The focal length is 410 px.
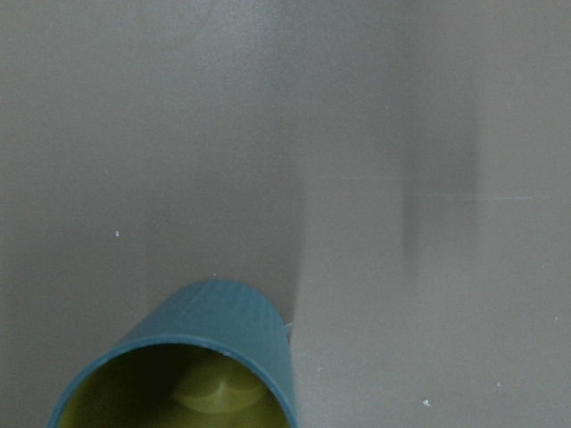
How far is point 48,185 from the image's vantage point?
8.62 inches

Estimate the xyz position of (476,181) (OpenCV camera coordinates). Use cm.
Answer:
(10.4, -1.7, 22.5)

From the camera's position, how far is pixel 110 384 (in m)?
0.17

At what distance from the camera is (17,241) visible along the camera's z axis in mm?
220

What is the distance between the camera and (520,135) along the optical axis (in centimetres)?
22.4

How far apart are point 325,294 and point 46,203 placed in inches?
6.20

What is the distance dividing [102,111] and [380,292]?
0.585ft

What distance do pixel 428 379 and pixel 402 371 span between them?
16 mm

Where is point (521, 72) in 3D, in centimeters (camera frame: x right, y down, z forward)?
(12.7, -7.6, 22.2)

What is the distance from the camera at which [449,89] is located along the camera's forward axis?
22.1 centimetres

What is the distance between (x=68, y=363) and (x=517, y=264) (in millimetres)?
254

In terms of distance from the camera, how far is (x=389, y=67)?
0.22 m

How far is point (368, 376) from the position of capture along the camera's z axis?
0.757ft

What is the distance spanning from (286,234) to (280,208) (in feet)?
0.05

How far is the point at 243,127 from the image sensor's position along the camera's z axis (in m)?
0.22

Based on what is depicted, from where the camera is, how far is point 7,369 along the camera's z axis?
22.5 centimetres

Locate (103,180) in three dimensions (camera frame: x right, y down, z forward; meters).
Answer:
(-0.097, -0.017, 0.220)

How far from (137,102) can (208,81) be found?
1.52 inches
